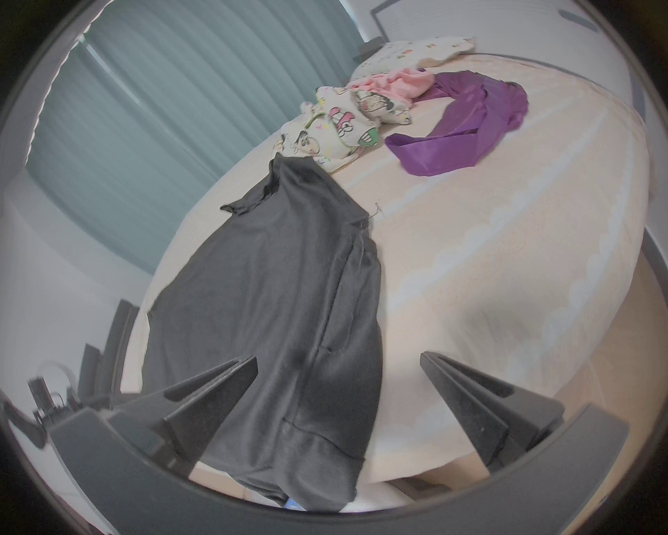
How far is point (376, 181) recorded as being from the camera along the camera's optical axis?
0.616 ft

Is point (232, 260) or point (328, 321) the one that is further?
point (232, 260)

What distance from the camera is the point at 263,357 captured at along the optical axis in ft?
0.423

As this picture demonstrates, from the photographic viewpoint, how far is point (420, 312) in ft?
0.339

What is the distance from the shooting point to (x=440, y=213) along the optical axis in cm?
13.0

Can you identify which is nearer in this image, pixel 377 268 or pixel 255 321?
pixel 377 268

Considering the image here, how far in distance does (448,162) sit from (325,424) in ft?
0.759

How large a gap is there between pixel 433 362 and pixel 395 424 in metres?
0.042

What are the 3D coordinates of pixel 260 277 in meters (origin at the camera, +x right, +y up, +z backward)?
(-0.082, -0.010, -0.192)

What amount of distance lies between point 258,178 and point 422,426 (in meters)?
0.549

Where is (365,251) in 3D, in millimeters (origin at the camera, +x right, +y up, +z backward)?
(23, 13, -133)

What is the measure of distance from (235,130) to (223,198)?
3.492 ft

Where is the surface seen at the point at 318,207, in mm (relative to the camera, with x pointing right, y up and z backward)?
(-17, 69, -200)

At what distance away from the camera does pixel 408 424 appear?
7.4 centimetres

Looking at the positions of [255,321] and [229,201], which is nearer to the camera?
[255,321]

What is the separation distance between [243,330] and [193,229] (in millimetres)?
674

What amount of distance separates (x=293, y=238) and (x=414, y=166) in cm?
14.8

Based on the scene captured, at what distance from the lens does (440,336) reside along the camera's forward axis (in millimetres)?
90

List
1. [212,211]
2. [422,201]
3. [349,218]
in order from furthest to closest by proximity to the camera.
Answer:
[212,211] → [349,218] → [422,201]

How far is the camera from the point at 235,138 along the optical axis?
1.153 m

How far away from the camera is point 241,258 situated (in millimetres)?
237

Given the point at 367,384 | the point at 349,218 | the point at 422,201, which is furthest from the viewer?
the point at 349,218

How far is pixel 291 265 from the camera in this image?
17.3 cm
